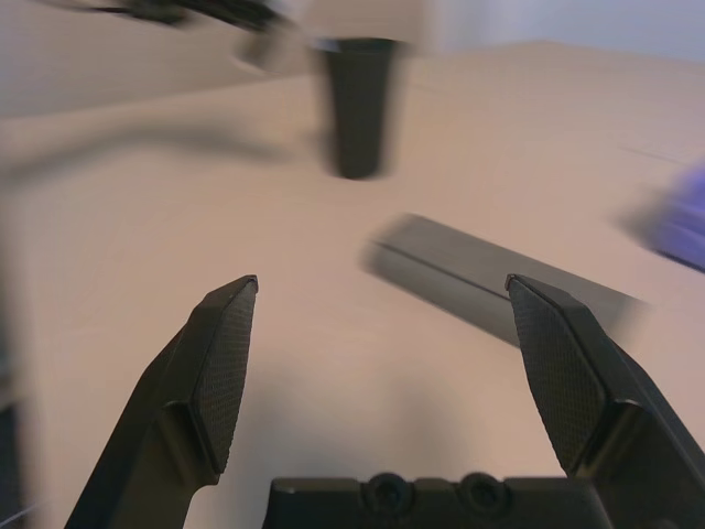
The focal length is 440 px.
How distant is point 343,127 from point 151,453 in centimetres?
37.9

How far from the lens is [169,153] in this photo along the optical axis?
0.508 meters

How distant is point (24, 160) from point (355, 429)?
49.9 cm

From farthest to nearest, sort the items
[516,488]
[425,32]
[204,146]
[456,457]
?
[425,32] > [204,146] > [456,457] > [516,488]

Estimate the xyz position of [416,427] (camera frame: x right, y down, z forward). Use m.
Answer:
(0.036, 0.083, 0.221)

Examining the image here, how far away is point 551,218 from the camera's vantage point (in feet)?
1.233

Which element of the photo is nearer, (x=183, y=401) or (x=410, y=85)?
(x=183, y=401)

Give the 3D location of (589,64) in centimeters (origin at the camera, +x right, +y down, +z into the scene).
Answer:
(48.2, -39.8, 85.0)

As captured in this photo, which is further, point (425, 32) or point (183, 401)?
point (425, 32)

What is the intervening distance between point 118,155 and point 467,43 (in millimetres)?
966

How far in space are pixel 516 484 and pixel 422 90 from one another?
73.2 cm

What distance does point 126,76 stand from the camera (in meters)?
0.787

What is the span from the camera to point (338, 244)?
353 millimetres

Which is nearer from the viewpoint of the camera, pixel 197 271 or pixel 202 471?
pixel 202 471

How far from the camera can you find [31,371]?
0.250 meters

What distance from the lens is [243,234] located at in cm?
36.7

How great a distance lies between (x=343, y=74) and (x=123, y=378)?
29.6 cm

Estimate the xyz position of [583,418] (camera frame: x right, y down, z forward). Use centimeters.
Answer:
(4.6, 3.0, 8.5)

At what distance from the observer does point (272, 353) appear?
26.3 cm

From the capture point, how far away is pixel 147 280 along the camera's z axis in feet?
1.043

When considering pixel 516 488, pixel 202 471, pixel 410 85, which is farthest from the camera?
pixel 410 85

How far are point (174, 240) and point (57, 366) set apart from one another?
0.136 m

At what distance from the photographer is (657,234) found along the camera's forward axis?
332 mm
